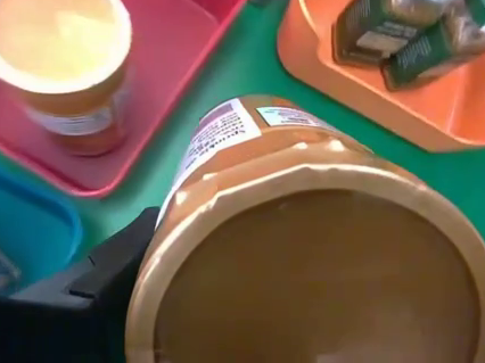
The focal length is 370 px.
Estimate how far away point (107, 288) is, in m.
0.06
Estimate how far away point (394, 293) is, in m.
0.07
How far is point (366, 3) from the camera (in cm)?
27.2
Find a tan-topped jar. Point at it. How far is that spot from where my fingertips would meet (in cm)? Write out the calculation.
Where the fingertips would meet: pixel (273, 226), depth ≈ 11.0 cm
Tan-topped jar: pixel (49, 16), depth ≈ 15.1 cm
Forward = object depth − fingertip depth = 15.1 − 11.0 = 4.1 cm
Right of the fingertips ≈ -8.8 cm
Down from the fingertips ≈ -7.9 cm
Straight-line distance = √(forward² + right² + down²) = √(4.1² + (-8.8)² + (-7.9)²) = 12.5 cm
